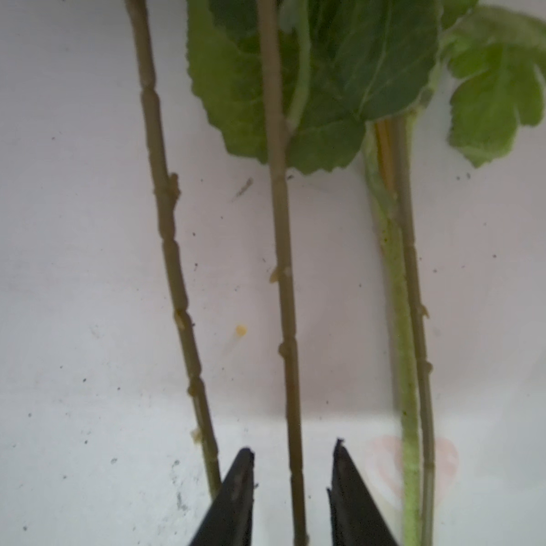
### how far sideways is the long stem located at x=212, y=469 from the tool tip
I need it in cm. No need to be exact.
left 3

